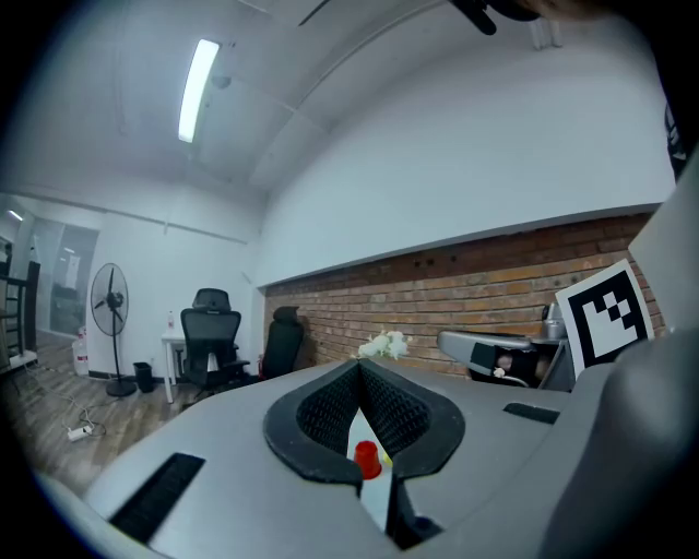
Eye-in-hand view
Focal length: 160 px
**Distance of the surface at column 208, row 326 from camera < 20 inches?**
no

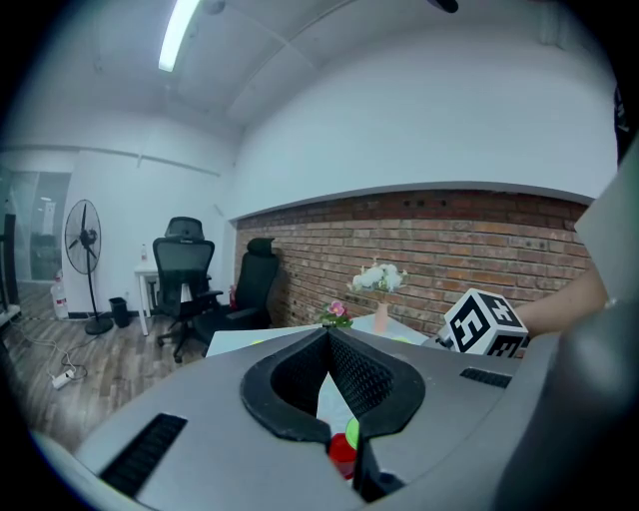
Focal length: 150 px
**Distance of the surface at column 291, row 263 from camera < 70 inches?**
yes

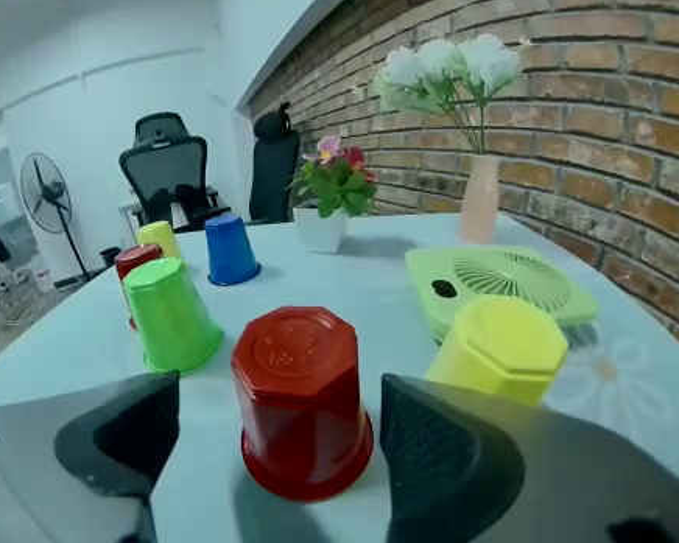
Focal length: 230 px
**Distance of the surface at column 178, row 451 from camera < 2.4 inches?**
no

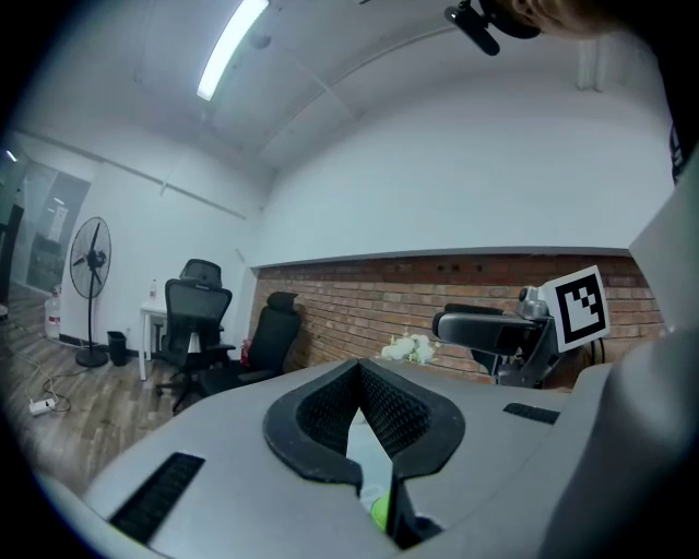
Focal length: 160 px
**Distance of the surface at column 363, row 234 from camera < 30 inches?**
no

